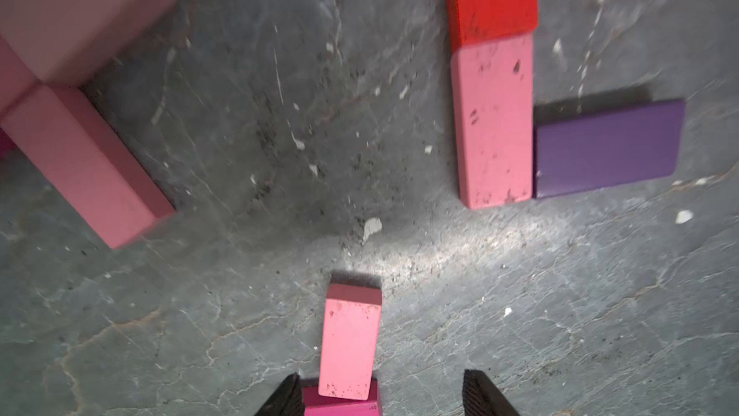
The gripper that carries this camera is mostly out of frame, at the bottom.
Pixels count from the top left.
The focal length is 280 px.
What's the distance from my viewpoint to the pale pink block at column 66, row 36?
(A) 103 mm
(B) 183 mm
A
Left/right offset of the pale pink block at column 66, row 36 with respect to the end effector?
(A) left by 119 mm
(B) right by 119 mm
A
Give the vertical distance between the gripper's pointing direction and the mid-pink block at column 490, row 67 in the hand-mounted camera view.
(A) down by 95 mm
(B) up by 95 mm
B
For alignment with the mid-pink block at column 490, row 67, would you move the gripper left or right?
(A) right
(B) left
A
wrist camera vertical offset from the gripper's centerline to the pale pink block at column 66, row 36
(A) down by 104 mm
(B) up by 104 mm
B
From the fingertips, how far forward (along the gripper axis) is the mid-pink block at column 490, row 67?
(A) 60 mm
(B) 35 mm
A
